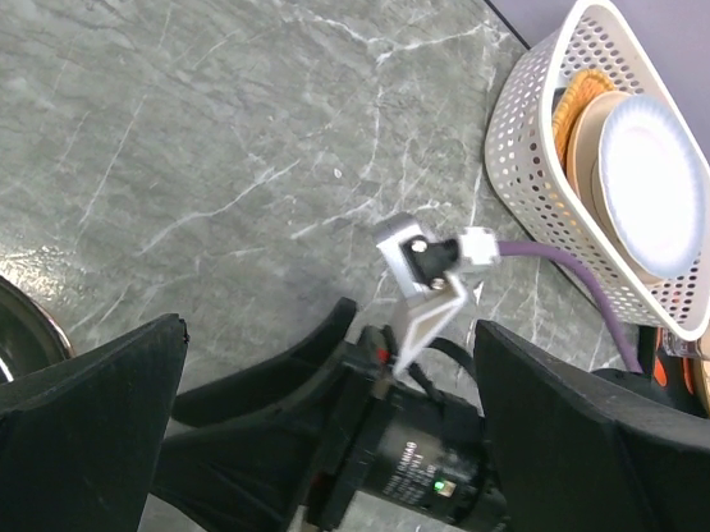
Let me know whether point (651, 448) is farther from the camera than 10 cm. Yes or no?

no

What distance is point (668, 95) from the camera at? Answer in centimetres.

Roughly 55.0 cm.

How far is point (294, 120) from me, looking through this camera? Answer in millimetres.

The depth is 362 mm.

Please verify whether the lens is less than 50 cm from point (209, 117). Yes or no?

yes

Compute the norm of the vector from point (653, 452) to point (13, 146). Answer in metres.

~0.302 m

